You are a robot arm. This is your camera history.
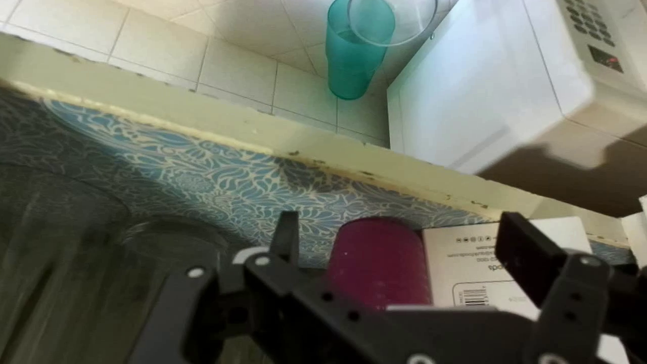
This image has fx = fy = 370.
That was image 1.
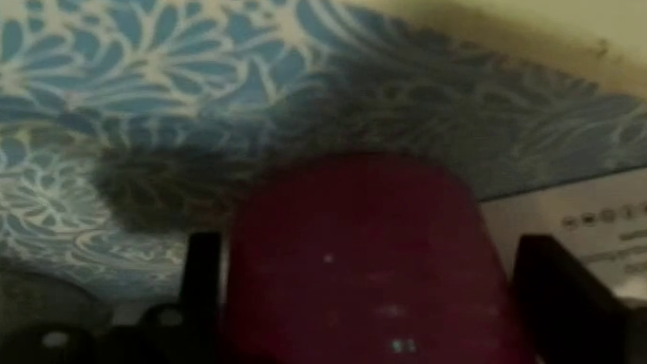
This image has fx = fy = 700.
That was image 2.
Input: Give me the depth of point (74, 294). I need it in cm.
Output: approximately 21.4cm
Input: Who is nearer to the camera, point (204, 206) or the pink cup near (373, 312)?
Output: the pink cup near (373, 312)
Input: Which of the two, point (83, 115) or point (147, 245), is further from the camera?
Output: point (147, 245)
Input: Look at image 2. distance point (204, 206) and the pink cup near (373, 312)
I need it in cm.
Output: approximately 5.4cm
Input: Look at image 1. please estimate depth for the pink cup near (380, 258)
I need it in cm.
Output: approximately 21.9cm
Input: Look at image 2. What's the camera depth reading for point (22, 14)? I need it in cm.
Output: approximately 9.2cm
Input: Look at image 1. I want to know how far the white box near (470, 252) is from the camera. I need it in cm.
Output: approximately 23.6cm
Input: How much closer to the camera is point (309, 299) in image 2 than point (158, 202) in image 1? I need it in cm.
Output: 8.2cm
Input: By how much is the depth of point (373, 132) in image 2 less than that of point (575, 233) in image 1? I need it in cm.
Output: 8.1cm
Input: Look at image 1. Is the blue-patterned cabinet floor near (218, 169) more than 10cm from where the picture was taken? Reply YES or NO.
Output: YES
